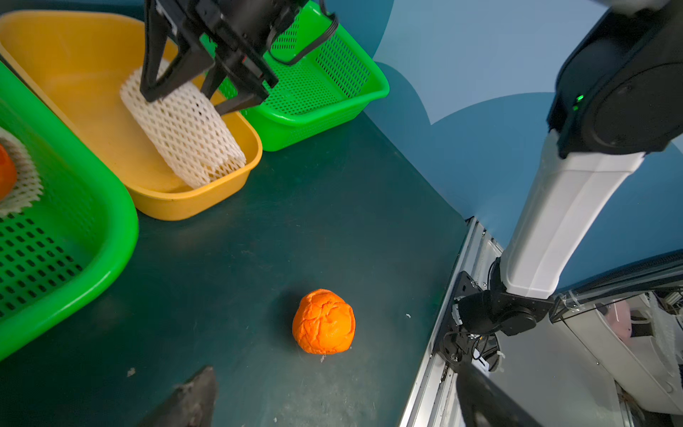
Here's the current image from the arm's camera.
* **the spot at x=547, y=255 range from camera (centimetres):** 27
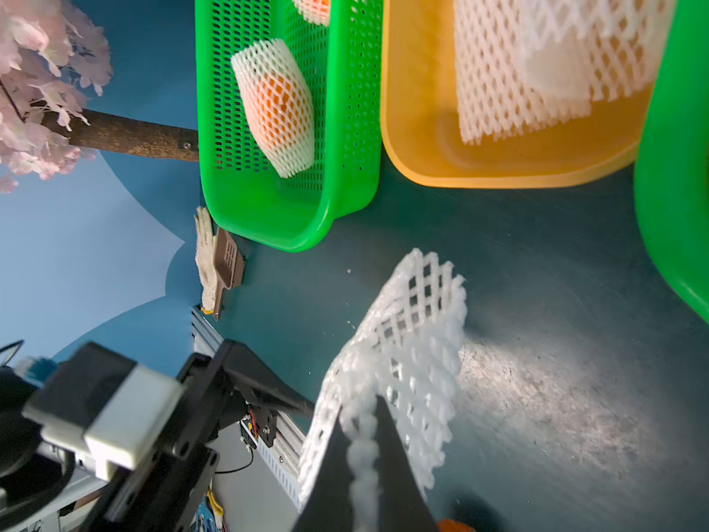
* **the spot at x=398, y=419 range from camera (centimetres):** 11
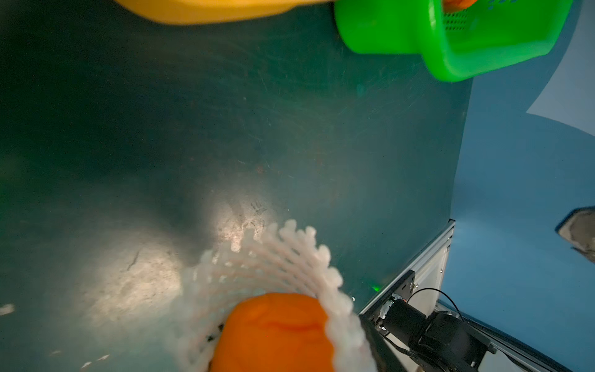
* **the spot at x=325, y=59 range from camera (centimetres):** 19
